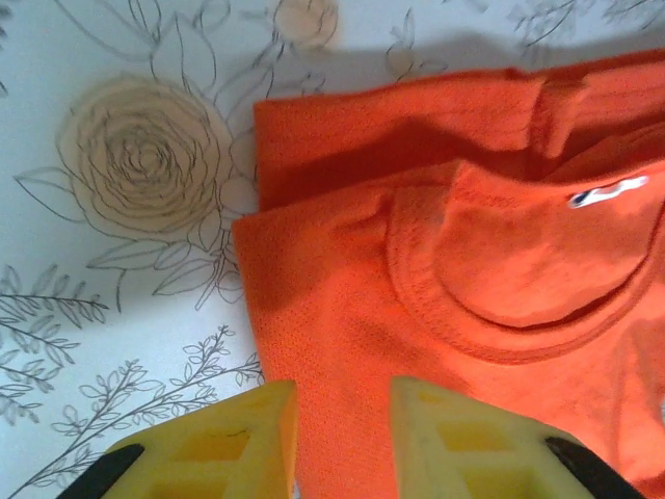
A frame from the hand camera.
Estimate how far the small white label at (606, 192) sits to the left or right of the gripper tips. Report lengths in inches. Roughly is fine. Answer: 4 inches right
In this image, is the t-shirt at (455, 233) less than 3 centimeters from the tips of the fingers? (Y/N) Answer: N
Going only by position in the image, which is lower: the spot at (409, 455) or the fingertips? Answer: the spot at (409, 455)
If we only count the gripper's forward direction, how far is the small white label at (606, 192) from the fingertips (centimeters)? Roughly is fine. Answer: 8 centimeters
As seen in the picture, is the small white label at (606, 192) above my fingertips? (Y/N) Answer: Y
